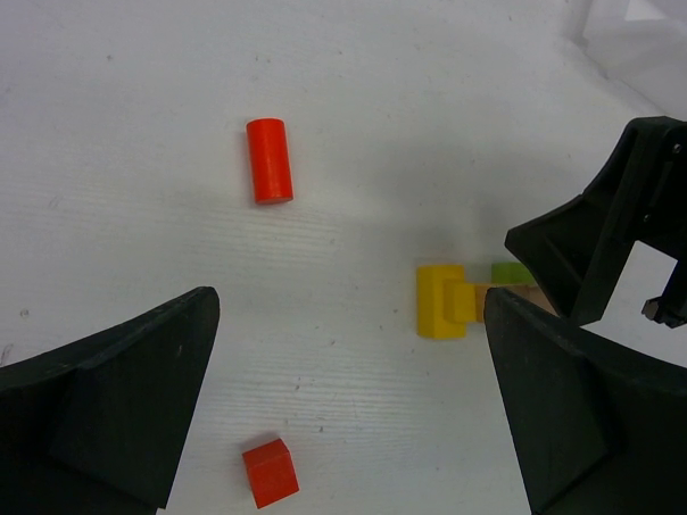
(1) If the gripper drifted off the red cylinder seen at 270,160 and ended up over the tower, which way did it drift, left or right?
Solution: right
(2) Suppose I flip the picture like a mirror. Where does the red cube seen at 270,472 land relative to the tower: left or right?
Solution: right
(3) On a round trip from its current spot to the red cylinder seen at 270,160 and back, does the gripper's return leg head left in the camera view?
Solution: no
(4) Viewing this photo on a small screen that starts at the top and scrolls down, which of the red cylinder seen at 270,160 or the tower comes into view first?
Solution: the red cylinder
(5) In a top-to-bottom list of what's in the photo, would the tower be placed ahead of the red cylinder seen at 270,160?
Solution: no
